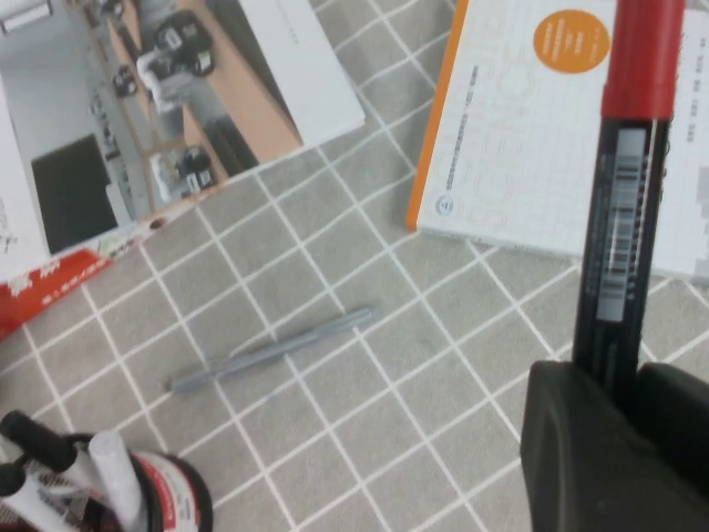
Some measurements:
What is the depth value of the pen at (x=618, y=244), in cm? A rough figure will do.

10

Is point (x=219, y=324) further back in the scene than point (x=543, y=435)? Return a boolean.

True

How far away from the viewer does point (x=196, y=221) sit, in cm? A rough figure will do.

48

Judge whether point (x=422, y=149) lies more than 29 cm away from the camera. Return a boolean.

True

What is the distance between the camera and point (x=432, y=333), in cm? A rough figure will do.

43

Point (x=698, y=396) closer than 20 cm to the lens? Return a boolean.

True

